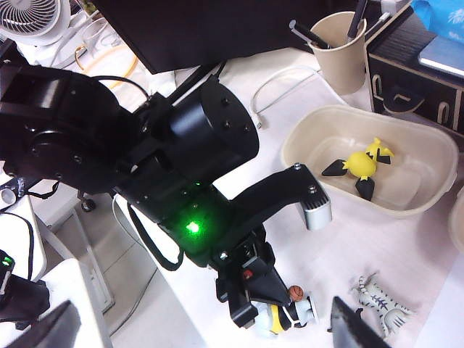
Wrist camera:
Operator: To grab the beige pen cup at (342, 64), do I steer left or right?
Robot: Easy: right.
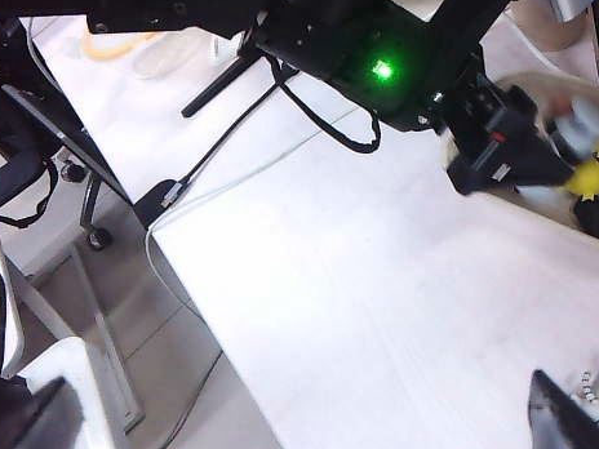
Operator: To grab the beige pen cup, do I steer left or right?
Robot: Easy: right.
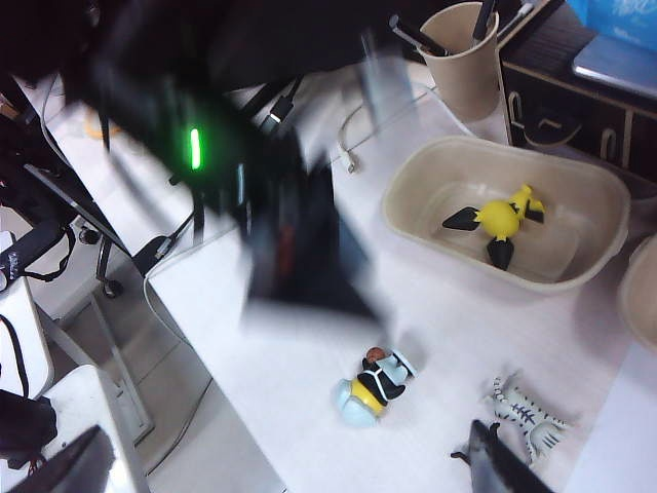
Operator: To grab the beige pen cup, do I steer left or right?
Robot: Easy: right.
